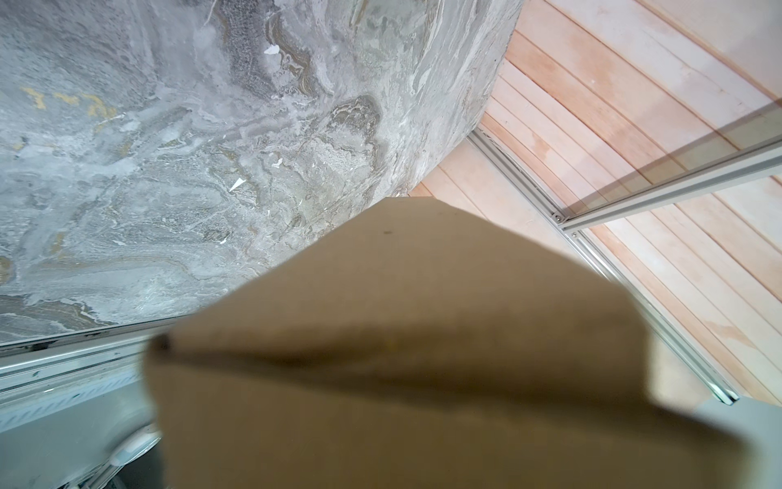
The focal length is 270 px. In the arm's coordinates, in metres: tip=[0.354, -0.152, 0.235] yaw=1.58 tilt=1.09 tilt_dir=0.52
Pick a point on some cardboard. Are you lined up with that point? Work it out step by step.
Cardboard: at (332, 401)
Going straight down, the gripper lands at: (53, 12)
Error right in the image ≈ 0.003 m
Error up in the image ≈ 0.046 m, after correcting for the viewing angle (in raw pixels, the point is below the landing spot)
Image right, in the arm's axes = (cos(yaw), sin(yaw)) = (cos(1.58), sin(1.58)) = (-0.009, 1.000)
Image up, in the arm's axes = (-sin(yaw), cos(yaw)) = (-1.000, -0.009)
Move = error right × image right + error up × image up = 0.003 × (-0.009, 1.000) + 0.046 × (-1.000, -0.009) = (-0.046, 0.003) m
Goal = tip + move = (0.354, -0.152) + (-0.046, 0.003) = (0.308, -0.149) m
Length of the move = √((-0.046)² + 0.003²) = 0.046 m
Lined up (within 0.02 m)? 0.046 ≥ 0.02, so no
